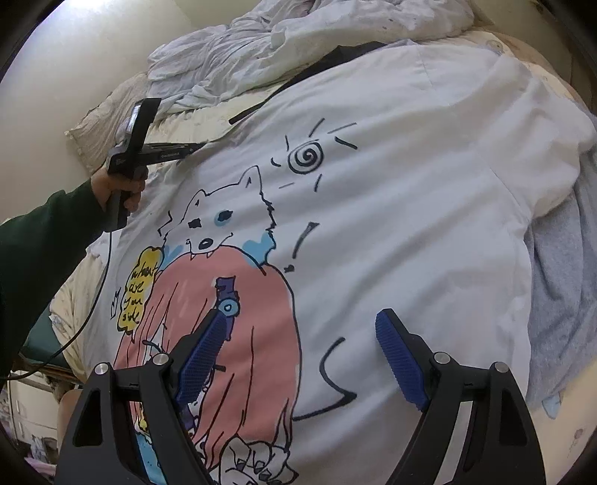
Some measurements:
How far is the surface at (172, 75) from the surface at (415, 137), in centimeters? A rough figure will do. 94
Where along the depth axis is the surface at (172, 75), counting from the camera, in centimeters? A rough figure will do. 60
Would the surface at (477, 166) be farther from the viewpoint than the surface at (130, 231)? no
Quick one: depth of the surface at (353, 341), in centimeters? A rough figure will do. 13
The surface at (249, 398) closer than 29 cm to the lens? yes
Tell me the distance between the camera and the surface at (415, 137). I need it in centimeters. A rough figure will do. 15
